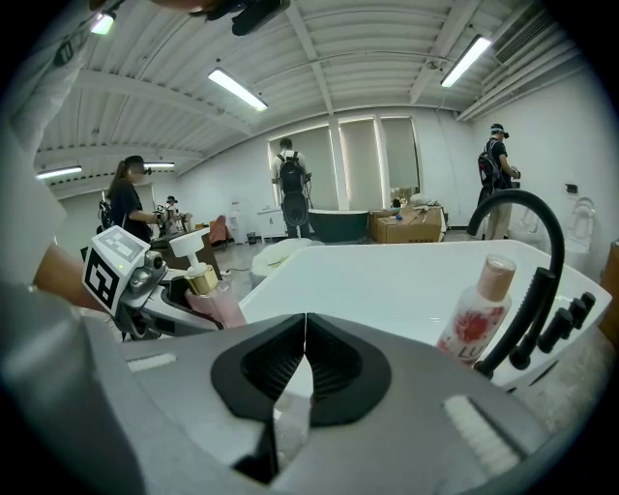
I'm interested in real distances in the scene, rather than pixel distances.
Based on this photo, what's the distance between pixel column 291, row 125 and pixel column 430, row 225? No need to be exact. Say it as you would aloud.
Three hundred thirty-one centimetres
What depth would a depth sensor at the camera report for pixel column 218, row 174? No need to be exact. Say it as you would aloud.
Three hundred fifty-five centimetres
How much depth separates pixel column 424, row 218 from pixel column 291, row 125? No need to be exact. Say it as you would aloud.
One hundred twenty-five centimetres
